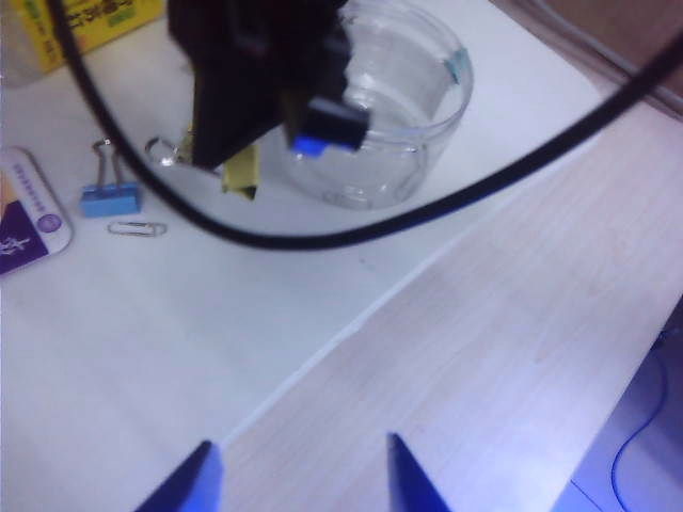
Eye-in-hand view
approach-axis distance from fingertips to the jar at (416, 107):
277 mm
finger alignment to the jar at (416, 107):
Right: 52 mm / up: 8 mm
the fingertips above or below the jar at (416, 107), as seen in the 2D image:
Below
